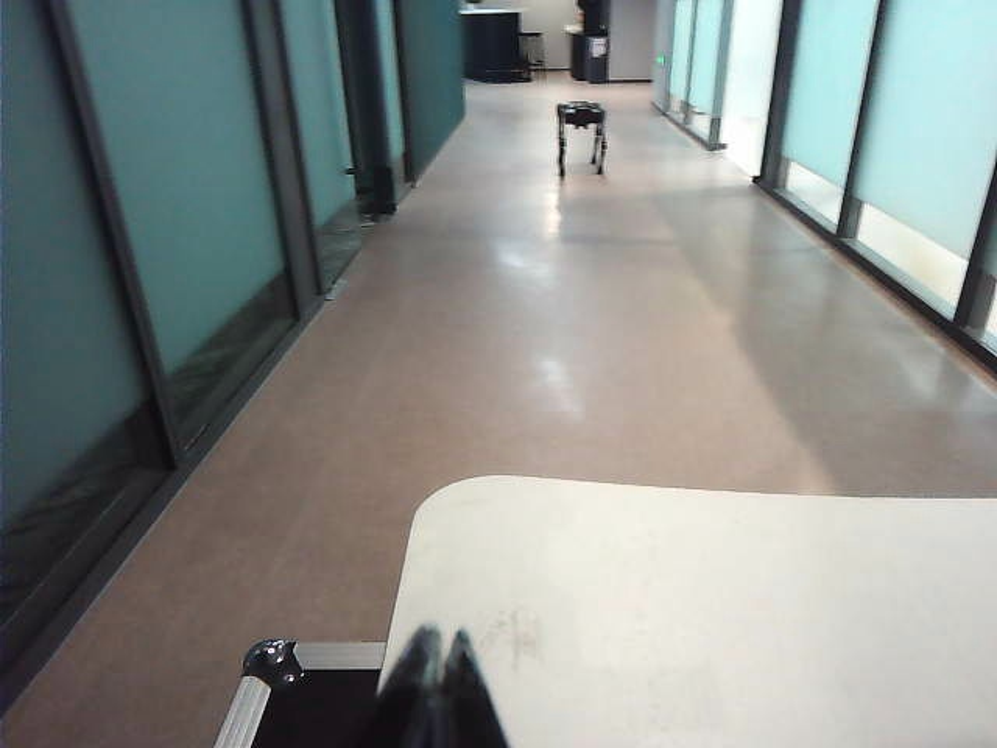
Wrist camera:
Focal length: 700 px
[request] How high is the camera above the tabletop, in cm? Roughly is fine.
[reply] 24
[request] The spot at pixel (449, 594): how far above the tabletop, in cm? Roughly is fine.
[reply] 0
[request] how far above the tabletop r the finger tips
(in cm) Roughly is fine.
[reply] 17
